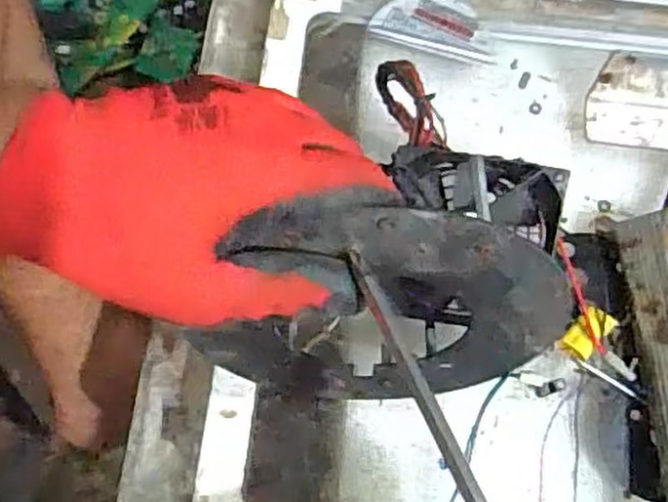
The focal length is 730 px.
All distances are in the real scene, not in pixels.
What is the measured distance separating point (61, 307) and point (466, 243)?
0.39m

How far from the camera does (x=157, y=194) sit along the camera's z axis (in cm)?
24.7

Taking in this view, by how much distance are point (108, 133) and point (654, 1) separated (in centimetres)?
42.9

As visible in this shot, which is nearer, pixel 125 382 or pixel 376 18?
pixel 376 18

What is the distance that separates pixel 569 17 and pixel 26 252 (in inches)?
15.80

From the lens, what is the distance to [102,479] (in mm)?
692

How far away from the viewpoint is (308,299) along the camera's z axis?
0.27 m

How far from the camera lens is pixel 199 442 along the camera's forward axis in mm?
405

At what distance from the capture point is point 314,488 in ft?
1.29

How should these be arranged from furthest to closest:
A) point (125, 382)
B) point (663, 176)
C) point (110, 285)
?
point (125, 382), point (663, 176), point (110, 285)

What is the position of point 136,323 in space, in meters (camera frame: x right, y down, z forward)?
(-0.170, 0.064, 0.636)

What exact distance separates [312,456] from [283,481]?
0.068 feet

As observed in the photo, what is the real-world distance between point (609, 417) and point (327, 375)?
159mm

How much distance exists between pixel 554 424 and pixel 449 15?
281 millimetres

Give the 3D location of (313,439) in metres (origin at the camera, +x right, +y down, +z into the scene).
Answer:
(-0.011, 0.105, 0.402)

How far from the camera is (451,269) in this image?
294 millimetres

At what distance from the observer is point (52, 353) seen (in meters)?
0.59

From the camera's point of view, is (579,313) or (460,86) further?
(460,86)

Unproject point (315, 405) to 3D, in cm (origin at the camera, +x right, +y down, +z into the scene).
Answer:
(-1.0, 8.7, 40.8)

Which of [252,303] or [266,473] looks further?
[266,473]

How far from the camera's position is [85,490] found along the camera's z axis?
2.251ft

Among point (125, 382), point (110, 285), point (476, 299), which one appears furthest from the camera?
point (125, 382)

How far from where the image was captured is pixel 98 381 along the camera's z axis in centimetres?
60.5
